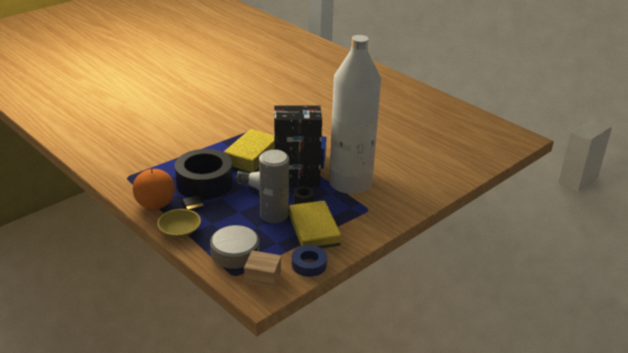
For this image, determine the depth of the bottle at [355, 120]. Use a full sentence.
In camera coordinates, the bottle at [355, 120] has a depth of 141 centimeters.

Is the sponge at [249, 150] less than 300 centimeters away from where the picture was taken? Write 1 for yes and 0 for no.
1

how far the bottle at [355, 120] from the sponge at [249, 150]
Use a full sentence.
The bottle at [355, 120] and the sponge at [249, 150] sit about 26 centimeters from each other.

How far from the camera would you say the can at [233, 246] is? Use a full sentence.
The range from the camera to the can at [233, 246] is 130 centimeters.

